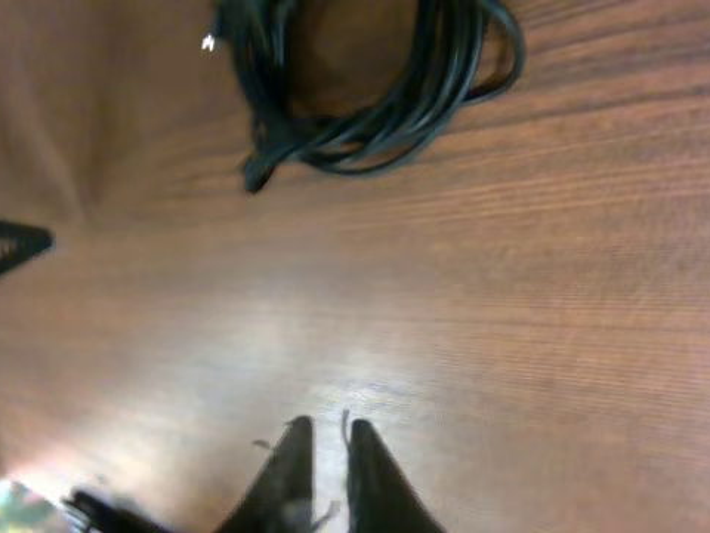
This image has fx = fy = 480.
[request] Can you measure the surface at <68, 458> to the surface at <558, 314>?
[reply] Around 24.5in.
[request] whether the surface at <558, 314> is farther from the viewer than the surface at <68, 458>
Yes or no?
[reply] No.
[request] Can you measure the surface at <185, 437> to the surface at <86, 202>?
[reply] Just about 7.8in.
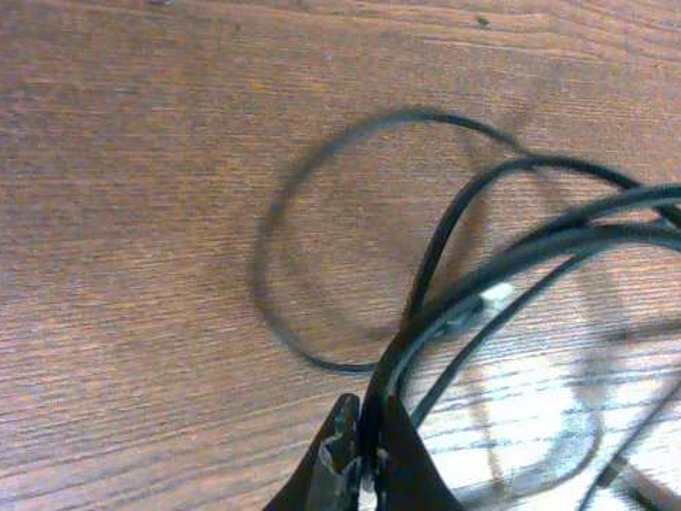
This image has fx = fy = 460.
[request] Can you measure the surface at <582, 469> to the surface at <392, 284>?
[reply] Around 4.6in.
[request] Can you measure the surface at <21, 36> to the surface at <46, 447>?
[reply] Just about 4.8in.
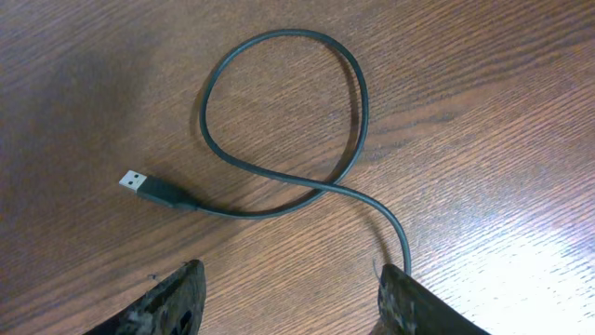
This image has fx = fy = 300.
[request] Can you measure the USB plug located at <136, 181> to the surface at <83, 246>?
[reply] Around 2.3in.
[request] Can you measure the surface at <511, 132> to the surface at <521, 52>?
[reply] Just about 2.1in.
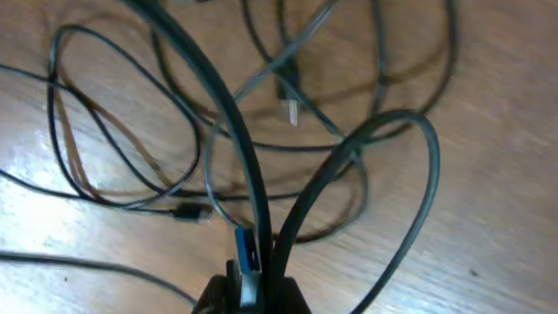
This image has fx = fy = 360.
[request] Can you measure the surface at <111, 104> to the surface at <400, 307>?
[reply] Around 8.4in.
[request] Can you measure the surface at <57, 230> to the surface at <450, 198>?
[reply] Just about 10.1in.
